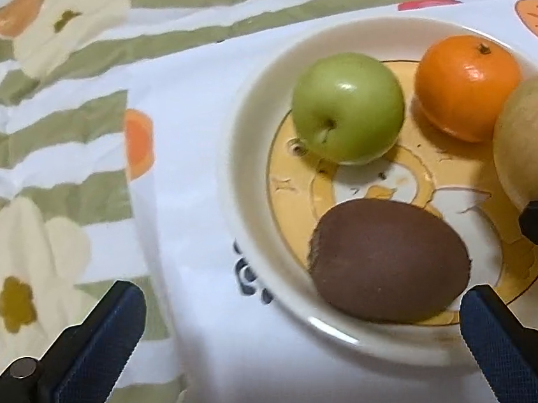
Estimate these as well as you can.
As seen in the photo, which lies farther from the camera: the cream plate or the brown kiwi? The cream plate.
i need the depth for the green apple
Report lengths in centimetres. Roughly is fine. 17 cm.
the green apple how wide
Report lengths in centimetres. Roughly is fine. 5 cm.
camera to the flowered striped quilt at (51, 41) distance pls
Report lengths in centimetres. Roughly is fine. 58 cm.
